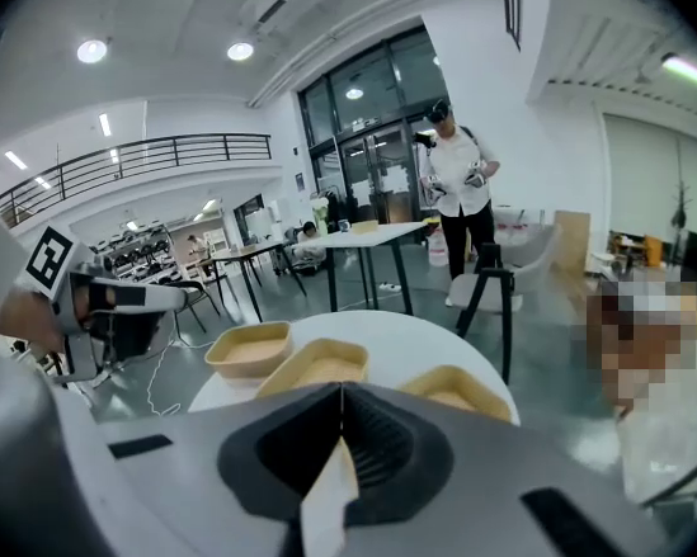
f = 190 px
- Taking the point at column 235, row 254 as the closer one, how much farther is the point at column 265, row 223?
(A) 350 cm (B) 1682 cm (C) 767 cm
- (A)
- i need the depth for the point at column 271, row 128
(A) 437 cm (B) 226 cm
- (A)
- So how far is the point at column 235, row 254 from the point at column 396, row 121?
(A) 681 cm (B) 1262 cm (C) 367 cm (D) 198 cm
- (C)
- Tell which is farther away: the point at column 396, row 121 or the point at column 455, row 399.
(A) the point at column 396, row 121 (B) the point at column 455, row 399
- (A)
